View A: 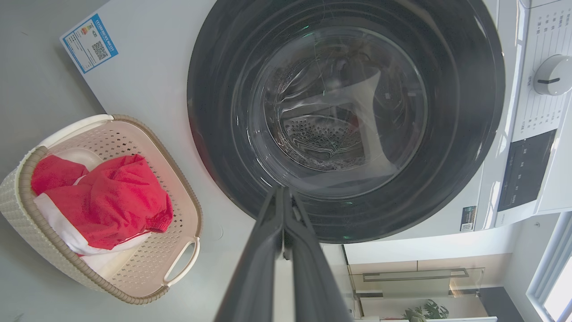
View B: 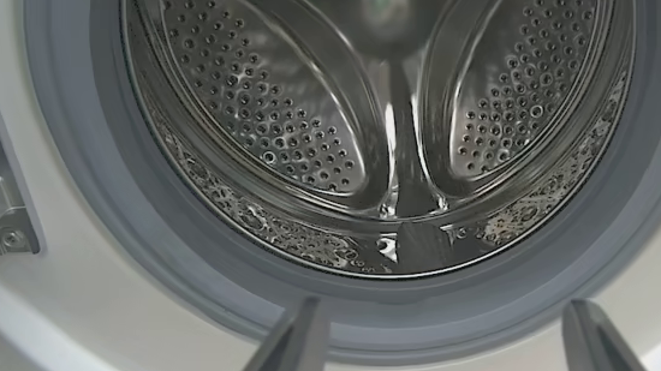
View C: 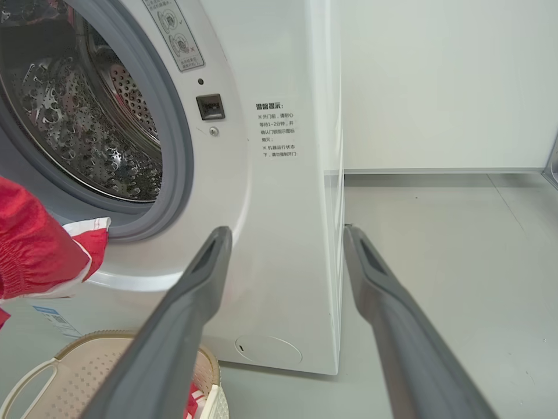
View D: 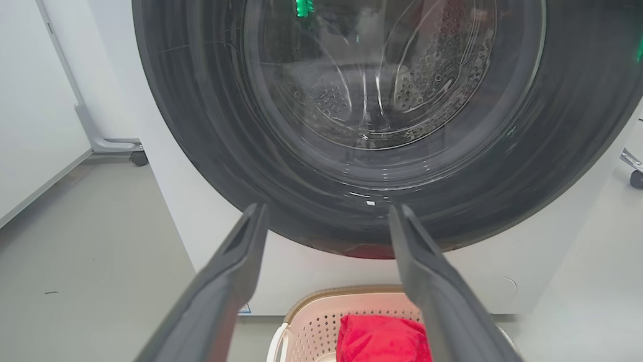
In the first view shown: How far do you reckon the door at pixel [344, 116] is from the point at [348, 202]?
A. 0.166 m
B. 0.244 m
A. 0.166 m
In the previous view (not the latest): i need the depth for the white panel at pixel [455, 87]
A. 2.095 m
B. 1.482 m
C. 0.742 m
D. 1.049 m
C. 0.742 m
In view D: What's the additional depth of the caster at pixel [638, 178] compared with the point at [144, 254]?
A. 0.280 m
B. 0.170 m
A. 0.280 m
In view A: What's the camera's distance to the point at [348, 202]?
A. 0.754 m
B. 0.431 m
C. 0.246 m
B. 0.431 m
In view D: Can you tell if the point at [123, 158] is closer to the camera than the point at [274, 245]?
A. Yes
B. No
B. No
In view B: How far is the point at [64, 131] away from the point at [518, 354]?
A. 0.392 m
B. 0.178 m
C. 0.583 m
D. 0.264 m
D. 0.264 m
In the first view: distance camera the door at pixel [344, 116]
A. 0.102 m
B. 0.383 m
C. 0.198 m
B. 0.383 m
